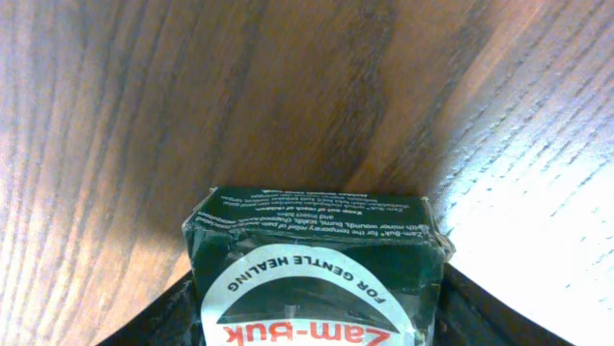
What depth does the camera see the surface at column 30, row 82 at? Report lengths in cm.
About 9.6 centimeters
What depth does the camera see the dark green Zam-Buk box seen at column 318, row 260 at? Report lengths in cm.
About 7.1 centimeters
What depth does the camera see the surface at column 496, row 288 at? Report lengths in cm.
About 9.5 centimeters
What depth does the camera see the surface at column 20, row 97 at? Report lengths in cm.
About 9.9 centimeters
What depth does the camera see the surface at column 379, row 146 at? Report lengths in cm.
About 8.5 centimeters
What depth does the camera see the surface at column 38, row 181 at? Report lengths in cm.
About 11.0 centimeters
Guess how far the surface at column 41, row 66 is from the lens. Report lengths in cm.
About 9.4 centimeters
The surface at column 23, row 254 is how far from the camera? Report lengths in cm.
About 12.5 centimeters
